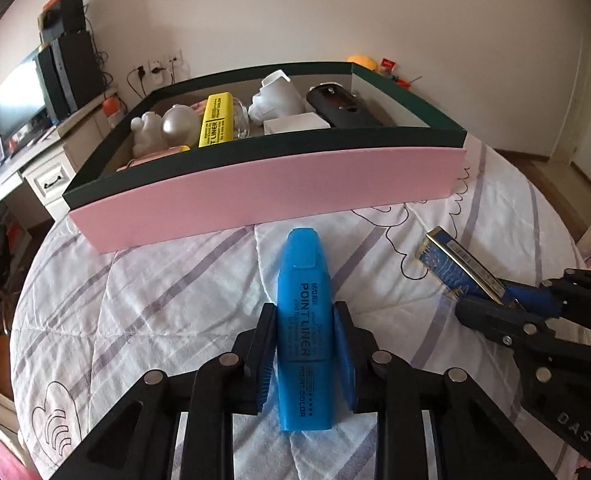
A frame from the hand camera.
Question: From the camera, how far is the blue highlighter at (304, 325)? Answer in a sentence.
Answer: Seen from the camera, the blue highlighter at (304, 325) lies at a depth of 10.4cm.

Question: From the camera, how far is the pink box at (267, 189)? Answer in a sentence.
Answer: Seen from the camera, the pink box at (267, 189) lies at a depth of 14.3cm.

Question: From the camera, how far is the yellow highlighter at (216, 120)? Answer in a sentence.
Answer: Seen from the camera, the yellow highlighter at (216, 120) lies at a depth of 16.8cm.

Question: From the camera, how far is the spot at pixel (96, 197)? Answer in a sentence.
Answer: Seen from the camera, the spot at pixel (96, 197) lies at a depth of 12.0cm.

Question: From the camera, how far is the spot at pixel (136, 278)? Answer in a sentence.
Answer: Seen from the camera, the spot at pixel (136, 278) lies at a depth of 13.5cm.

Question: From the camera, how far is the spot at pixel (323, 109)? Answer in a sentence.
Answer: Seen from the camera, the spot at pixel (323, 109) lies at a depth of 21.3cm.

